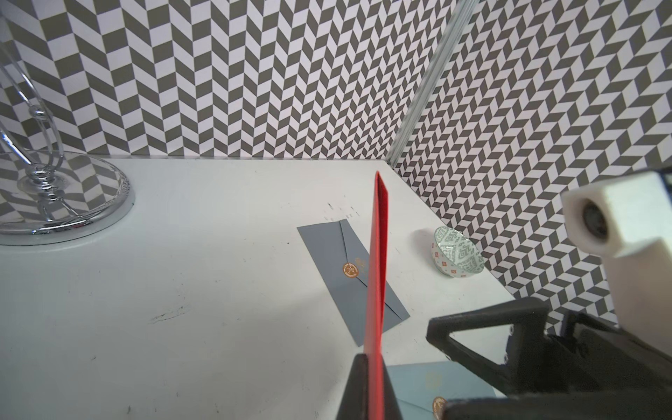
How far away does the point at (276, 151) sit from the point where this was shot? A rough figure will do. Approximately 22 inches.
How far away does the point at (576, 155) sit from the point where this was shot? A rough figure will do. Approximately 19 inches.
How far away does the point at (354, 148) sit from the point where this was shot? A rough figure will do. Approximately 27 inches.
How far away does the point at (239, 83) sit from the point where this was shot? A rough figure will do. Approximately 17 inches.
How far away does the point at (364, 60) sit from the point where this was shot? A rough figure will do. Approximately 21 inches.
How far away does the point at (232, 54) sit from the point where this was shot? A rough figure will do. Approximately 15 inches.
